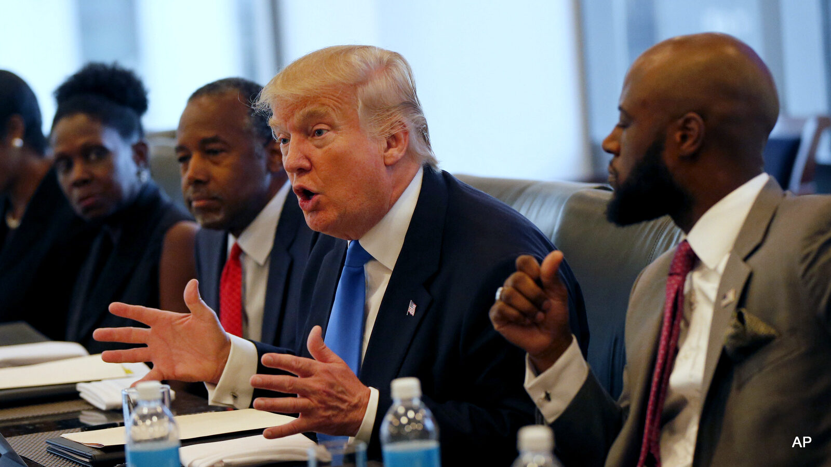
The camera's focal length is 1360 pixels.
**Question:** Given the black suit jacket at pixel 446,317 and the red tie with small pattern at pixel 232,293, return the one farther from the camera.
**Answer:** red tie with small pattern

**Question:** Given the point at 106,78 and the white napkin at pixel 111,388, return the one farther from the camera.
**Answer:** point at 106,78

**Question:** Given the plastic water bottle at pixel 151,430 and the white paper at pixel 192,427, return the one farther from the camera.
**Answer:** white paper

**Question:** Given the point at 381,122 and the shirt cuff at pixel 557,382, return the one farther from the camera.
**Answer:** point at 381,122

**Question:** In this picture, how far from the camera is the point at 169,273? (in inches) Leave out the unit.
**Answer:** 98.2

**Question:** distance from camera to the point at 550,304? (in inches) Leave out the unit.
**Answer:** 57.3

